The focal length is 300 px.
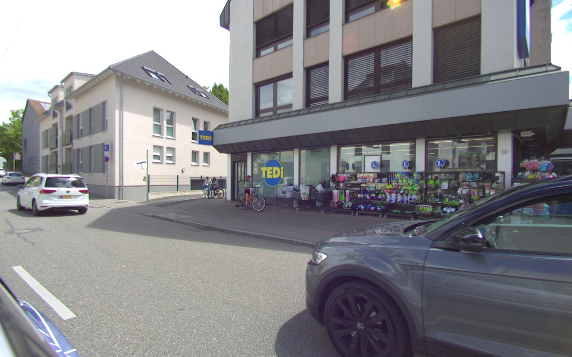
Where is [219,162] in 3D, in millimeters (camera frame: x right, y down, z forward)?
(-6301, -1441, 30299)

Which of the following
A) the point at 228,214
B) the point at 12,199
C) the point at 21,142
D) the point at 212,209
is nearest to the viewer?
the point at 228,214

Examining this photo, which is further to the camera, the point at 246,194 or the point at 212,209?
the point at 212,209

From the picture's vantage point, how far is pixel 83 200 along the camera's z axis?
1150 centimetres

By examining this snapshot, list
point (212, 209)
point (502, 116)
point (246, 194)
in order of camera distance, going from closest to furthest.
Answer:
point (502, 116) → point (246, 194) → point (212, 209)

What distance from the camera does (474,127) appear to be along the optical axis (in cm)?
791

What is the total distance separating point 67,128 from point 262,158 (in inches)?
980

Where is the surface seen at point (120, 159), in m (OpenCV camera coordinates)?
(-10.89, -1.21, 20.12)

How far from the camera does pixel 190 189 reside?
2650cm

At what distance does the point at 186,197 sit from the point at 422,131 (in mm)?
15212

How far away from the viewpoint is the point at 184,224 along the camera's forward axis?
408 inches

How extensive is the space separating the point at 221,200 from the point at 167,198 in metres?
4.78

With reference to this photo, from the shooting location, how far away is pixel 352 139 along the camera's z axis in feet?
34.1

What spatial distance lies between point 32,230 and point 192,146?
1853 centimetres

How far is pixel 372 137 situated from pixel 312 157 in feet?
10.1

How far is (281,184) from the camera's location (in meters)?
13.7

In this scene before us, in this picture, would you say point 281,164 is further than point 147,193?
No

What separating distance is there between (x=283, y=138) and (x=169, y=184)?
15218mm

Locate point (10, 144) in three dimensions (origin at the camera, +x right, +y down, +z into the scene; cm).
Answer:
(-5839, -687, 6408)

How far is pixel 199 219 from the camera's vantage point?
1093 cm

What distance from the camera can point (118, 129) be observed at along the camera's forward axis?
1998 centimetres

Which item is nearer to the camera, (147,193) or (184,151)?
(147,193)

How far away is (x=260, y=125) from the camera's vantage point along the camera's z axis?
42.7 ft
